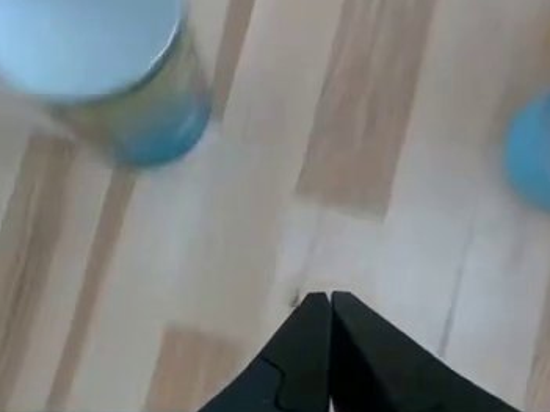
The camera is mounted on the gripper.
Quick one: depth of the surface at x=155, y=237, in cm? 24.6 cm
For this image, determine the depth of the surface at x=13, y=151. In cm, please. 24.9 cm
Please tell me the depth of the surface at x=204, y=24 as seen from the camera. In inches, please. 10.4 in
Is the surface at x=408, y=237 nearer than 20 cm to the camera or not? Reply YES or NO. NO
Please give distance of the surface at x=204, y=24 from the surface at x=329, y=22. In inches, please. 2.5 in
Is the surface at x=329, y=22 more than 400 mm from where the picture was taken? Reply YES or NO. NO
